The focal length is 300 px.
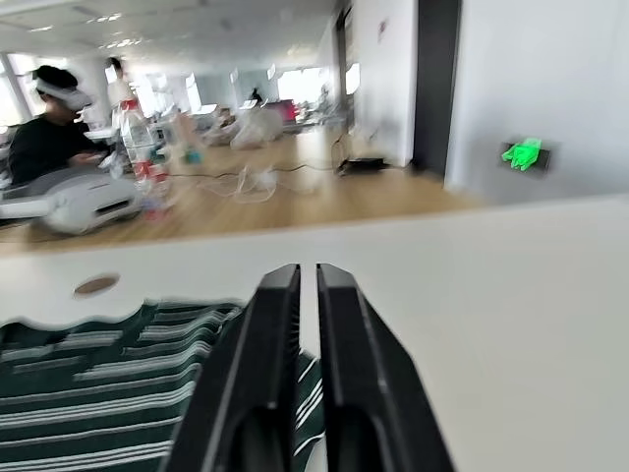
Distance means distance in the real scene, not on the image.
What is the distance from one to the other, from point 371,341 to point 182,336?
24.5 cm

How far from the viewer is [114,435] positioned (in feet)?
0.608

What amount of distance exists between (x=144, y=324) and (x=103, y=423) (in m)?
0.105

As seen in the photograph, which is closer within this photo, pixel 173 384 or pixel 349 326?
pixel 349 326

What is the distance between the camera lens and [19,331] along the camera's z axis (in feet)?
0.962

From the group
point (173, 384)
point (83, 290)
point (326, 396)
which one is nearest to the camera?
point (326, 396)

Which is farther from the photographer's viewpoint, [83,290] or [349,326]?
[83,290]

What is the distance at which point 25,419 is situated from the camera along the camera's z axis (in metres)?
0.201

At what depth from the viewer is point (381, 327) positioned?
0.220ft

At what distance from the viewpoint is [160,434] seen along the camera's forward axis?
183 mm

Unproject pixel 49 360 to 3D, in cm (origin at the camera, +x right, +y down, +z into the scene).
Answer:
(-22.5, 9.1, 25.3)

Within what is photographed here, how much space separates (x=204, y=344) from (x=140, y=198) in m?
0.486

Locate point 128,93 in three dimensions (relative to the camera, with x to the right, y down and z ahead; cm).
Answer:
(-43.7, -37.8, 70.7)

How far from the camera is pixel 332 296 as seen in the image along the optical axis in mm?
74

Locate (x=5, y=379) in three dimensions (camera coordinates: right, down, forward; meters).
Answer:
(-0.253, 0.103, 0.239)

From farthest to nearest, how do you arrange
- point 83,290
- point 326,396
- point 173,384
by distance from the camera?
point 83,290, point 173,384, point 326,396

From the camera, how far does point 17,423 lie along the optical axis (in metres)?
0.199

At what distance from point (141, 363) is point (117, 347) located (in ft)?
0.119

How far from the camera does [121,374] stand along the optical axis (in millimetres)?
232

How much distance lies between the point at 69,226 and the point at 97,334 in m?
0.351

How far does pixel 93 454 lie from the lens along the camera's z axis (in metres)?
0.174
